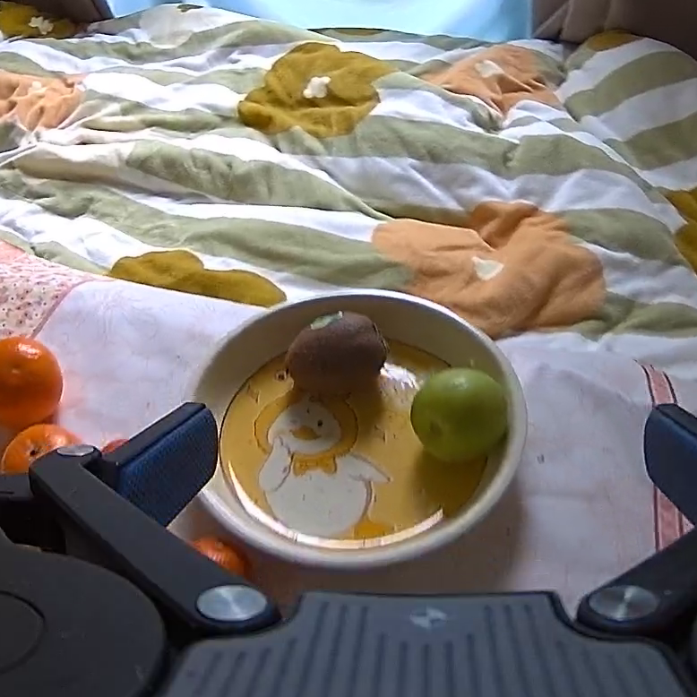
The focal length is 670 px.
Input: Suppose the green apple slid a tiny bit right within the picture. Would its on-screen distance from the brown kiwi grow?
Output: yes
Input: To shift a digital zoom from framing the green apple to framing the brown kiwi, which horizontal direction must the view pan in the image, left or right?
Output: left
